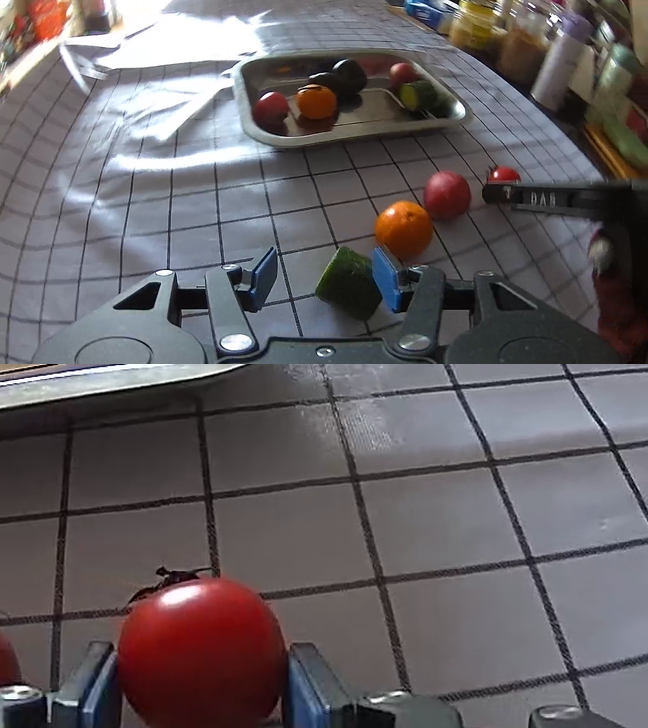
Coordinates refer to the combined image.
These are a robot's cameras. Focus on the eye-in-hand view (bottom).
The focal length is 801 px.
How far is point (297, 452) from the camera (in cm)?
22.9
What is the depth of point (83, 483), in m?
0.23
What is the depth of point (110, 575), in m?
0.20
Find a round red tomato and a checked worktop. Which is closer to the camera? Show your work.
Round red tomato: pixel (200, 659), depth ≈ 12.4 cm
Checked worktop: pixel (562, 462), depth ≈ 21.7 cm
Comparison: 12.4 < 21.7
Closer: round red tomato
